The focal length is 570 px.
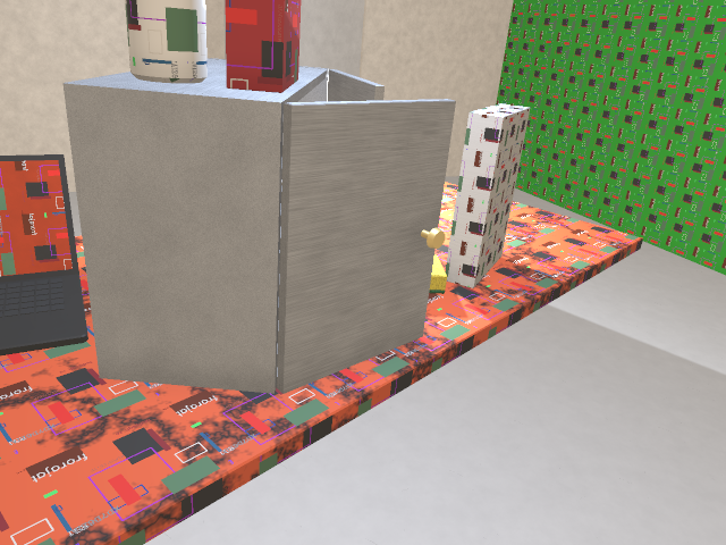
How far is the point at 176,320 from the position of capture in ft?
2.136

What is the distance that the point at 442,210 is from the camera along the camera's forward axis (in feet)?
4.773

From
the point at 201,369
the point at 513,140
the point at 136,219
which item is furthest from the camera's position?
the point at 513,140

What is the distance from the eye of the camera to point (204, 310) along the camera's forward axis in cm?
64.5

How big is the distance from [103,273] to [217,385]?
18.5cm

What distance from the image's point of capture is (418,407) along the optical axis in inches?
79.73

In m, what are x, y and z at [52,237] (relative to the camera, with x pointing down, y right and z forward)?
(-0.055, -0.492, 0.897)

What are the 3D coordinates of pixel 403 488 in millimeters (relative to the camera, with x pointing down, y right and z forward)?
(634, 118, 1658)

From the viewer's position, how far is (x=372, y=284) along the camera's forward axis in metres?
0.721

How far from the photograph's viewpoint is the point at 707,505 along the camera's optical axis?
5.561 feet

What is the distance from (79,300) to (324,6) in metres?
2.227

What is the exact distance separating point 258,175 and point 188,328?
0.668 feet

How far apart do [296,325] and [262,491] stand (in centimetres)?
112.2

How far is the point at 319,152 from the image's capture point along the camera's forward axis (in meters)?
0.591

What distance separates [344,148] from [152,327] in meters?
0.302

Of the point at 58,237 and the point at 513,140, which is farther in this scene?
the point at 513,140

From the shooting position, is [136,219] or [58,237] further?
[58,237]

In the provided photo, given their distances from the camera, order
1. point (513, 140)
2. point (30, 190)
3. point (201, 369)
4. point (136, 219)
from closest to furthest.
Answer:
point (136, 219) → point (201, 369) → point (30, 190) → point (513, 140)

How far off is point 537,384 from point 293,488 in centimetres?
108.3

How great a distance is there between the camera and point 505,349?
96.61 inches

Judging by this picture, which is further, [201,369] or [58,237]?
[58,237]

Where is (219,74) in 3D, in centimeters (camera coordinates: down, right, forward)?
(-26.7, -19.4, 76.3)

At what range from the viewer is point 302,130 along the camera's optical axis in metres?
0.567
